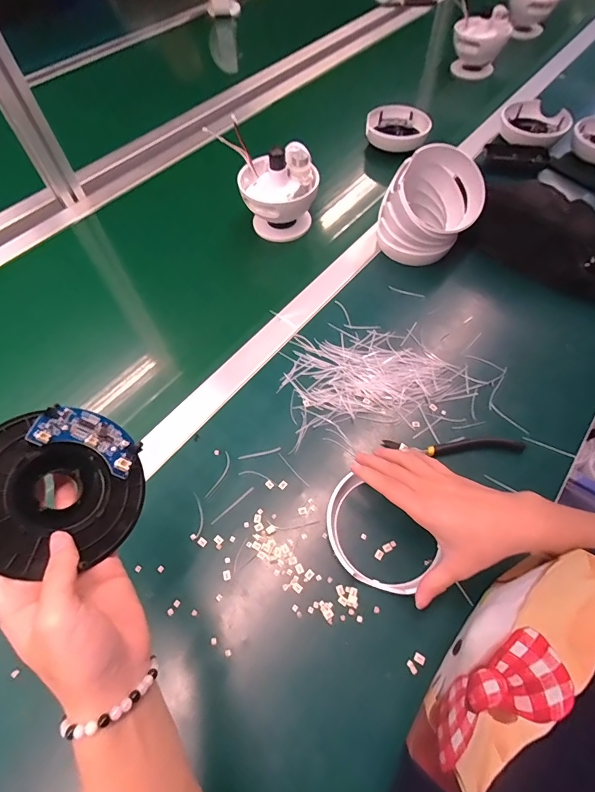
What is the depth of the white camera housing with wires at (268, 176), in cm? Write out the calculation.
Endpoints: (231, 115), (296, 239)
True size ≈ 21.3 cm
Apparent size = √((296 - 231)² + (239 - 115)²) = 140 px
Focal length ≈ 390 px
Depth = focal length × true size / apparent size = 390 × 21.3 / 140 = 59.3 cm
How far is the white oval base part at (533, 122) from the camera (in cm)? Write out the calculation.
Endpoints: (500, 123), (573, 123)
True size ≈ 13.8 cm
Apparent size = 573 - 500 = 73 px
Depth = focal length × true size / apparent size = 390 × 13.8 / 73 = 73.7 cm
